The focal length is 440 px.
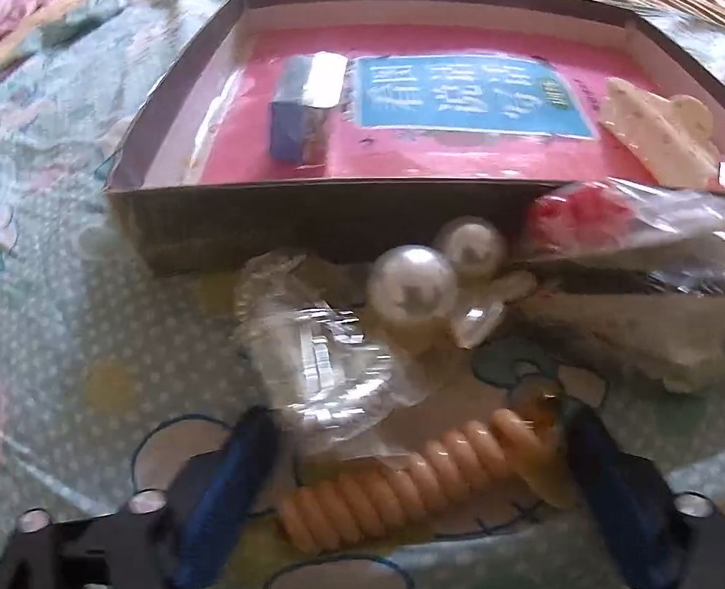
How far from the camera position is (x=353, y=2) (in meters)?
0.261

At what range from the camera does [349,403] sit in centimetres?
9.1

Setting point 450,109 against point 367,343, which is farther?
point 450,109

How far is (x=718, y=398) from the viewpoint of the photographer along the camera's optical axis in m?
0.113

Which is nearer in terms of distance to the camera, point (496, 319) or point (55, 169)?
point (496, 319)

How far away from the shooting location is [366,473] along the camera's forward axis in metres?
0.096

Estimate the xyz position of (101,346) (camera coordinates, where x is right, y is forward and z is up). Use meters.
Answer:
(-0.090, 0.131, -0.017)

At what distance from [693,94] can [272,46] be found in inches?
11.10

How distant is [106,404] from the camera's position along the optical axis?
0.119m

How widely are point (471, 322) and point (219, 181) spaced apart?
0.124 metres

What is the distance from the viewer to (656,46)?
0.768 feet

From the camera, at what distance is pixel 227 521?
79mm

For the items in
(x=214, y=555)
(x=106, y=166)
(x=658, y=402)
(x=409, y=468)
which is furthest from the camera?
(x=106, y=166)

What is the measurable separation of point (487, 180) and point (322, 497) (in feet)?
0.305

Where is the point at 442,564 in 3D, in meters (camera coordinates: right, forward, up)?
(0.017, 0.088, -0.063)

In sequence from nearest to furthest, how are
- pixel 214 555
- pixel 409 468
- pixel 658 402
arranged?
pixel 214 555 < pixel 409 468 < pixel 658 402

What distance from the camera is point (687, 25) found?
1.092 feet

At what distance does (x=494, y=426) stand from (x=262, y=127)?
0.552 feet

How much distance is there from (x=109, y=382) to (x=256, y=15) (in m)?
0.263

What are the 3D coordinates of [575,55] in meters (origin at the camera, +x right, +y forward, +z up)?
(0.146, 0.254, 0.173)

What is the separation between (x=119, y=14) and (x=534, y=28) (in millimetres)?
438

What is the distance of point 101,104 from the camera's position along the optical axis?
0.236 metres
